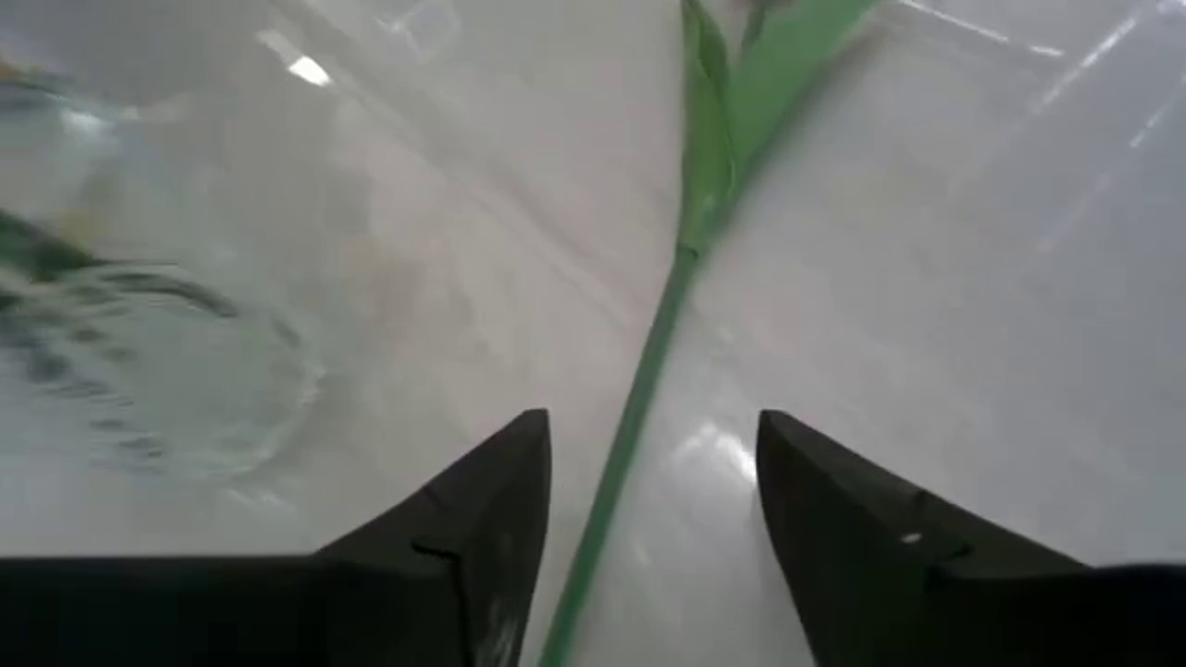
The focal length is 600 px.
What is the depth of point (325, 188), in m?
0.211
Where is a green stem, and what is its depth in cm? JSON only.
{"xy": [623, 447], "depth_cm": 14.3}
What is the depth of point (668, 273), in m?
0.165
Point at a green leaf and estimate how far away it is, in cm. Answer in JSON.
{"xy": [805, 30], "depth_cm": 19.1}
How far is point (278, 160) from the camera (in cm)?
22.3
